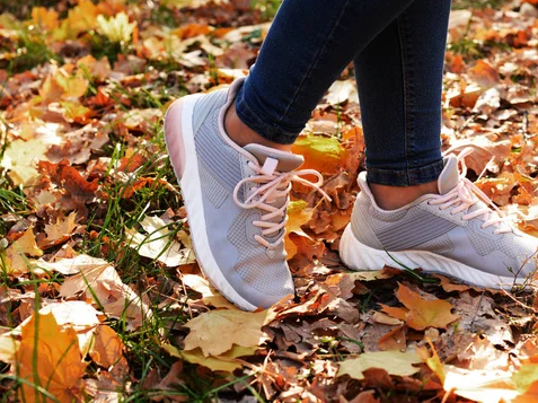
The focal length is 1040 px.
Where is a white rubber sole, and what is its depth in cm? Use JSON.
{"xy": [197, 204], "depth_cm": 114.6}
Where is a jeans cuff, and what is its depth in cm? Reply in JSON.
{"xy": [406, 175], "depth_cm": 117.3}
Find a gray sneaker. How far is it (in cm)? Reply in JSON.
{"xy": [446, 235], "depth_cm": 119.0}
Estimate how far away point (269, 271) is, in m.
1.14
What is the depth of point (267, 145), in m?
1.11
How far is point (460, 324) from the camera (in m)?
1.12
